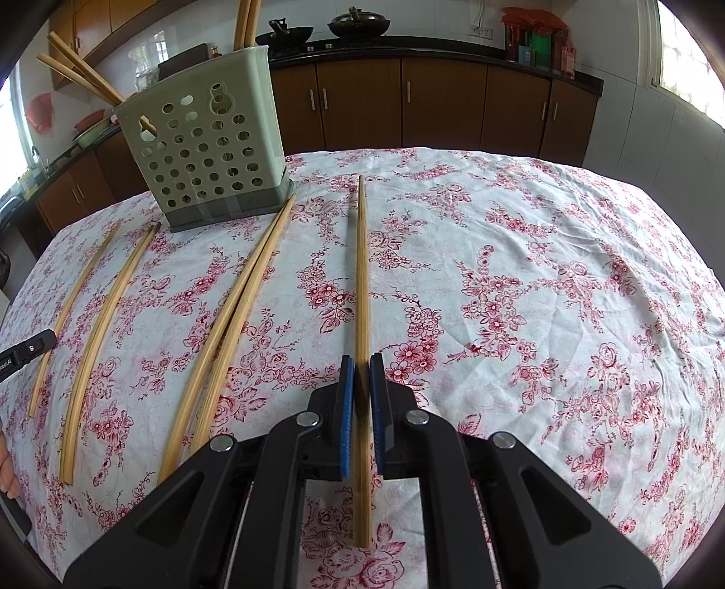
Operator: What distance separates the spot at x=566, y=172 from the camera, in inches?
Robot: The depth is 11.2 inches.
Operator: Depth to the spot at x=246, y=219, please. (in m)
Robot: It's about 0.225 meters away.
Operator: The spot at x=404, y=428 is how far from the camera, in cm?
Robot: The spot at x=404, y=428 sits about 7.6 centimeters away.
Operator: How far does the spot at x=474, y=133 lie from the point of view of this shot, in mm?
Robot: Looks like 1154 millimeters.
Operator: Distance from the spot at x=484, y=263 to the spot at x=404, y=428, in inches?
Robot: 5.3 inches
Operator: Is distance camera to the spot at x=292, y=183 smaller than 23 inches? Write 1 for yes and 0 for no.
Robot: 1
